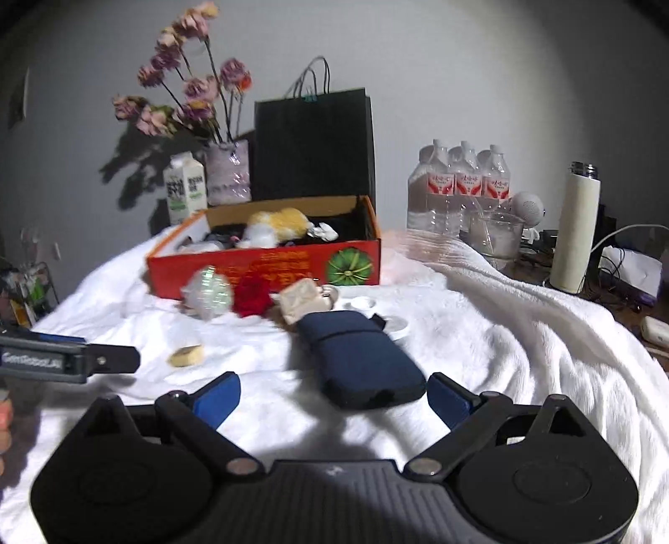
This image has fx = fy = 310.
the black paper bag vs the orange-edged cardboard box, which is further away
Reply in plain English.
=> That's the black paper bag.
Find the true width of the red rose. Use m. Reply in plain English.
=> The red rose: about 0.044 m.
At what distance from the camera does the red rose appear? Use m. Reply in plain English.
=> 0.366 m, roughly.
